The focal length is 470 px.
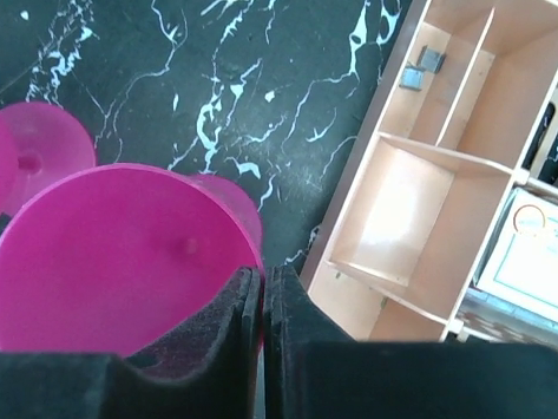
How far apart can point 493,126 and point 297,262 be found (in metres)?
0.145

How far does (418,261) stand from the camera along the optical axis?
28.7 centimetres

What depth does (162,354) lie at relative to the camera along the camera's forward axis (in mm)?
75

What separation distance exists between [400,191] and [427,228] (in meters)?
0.028

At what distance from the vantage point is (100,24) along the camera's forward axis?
0.943 ft

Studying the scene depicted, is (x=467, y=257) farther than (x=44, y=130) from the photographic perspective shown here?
No

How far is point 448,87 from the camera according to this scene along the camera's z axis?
0.259 m

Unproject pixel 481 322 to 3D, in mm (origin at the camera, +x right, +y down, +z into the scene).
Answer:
(108, 60, 243)

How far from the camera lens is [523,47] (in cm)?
25.9

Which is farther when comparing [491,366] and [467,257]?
[467,257]

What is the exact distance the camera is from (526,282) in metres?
0.230

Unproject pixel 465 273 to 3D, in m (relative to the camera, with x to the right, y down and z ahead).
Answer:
(0.093, 0.032, 0.227)

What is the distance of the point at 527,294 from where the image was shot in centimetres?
23.1

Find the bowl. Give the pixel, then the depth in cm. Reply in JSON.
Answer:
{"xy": [110, 253], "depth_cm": 17.5}

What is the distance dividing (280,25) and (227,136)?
0.077 meters

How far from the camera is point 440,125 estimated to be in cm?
24.8

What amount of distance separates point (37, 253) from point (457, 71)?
0.741ft

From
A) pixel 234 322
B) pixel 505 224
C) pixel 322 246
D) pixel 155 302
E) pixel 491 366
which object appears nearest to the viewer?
pixel 491 366
